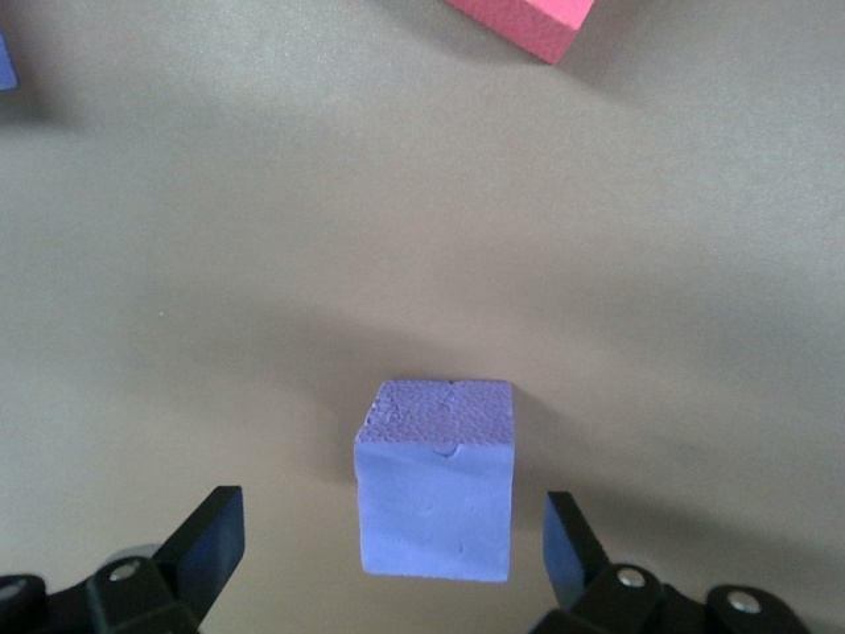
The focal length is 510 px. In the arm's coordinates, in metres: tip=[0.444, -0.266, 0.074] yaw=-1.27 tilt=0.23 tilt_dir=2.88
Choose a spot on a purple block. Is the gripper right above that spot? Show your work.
Purple block: pixel (436, 478)
Where the gripper would land: (406, 475)
Gap right in the image: about 0.011 m
Gap up in the image: about -0.001 m
Image right, in the arm's axes = (cos(yaw), sin(yaw)) = (cos(-1.27), sin(-1.27)) = (0.296, -0.955)
Image up, in the arm's axes = (-sin(yaw), cos(yaw)) = (0.955, 0.296)
Move = gap right * image right + gap up * image up = 0.011 * (0.296, -0.955) + (-0.001) * (0.955, 0.296) = (0.002, -0.011) m
Target = tip + move = (0.444, -0.266) + (0.002, -0.011) = (0.446, -0.277) m
Length of the move = sqrt(0.002^2 + (-0.011)^2) = 0.011 m
Lined up (within 0.02 m)? 0.011 < 0.02, so yes
